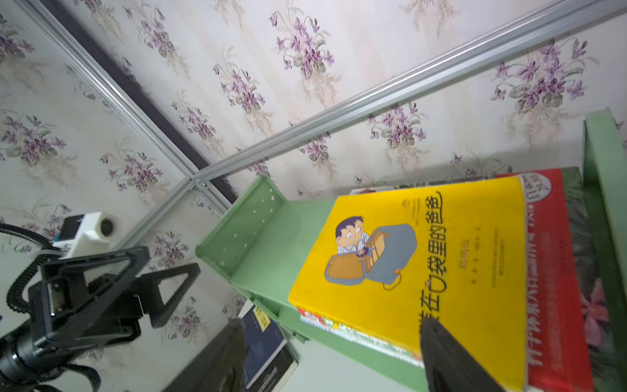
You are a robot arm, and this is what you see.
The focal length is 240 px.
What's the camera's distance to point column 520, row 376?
Around 0.132 m.
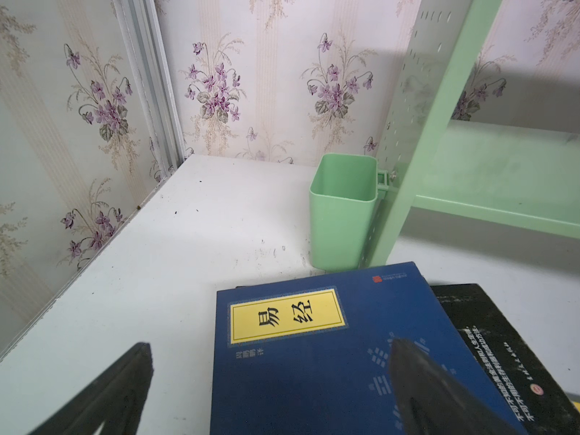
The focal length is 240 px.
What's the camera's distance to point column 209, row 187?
Around 0.412 m.
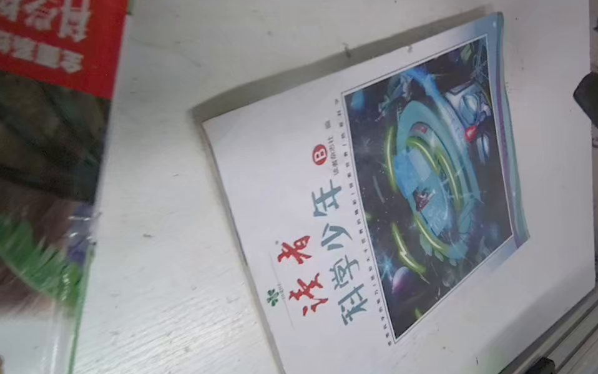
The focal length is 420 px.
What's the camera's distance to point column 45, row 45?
Around 0.142 m.
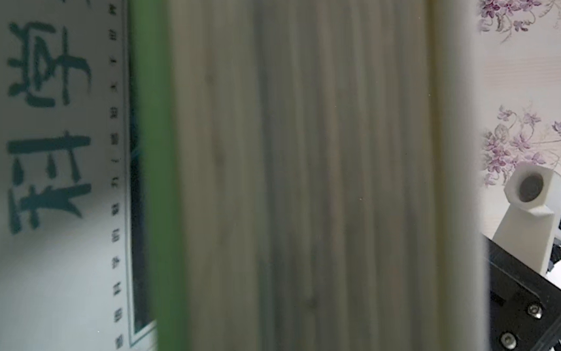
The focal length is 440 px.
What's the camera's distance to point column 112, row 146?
Around 0.121 m.
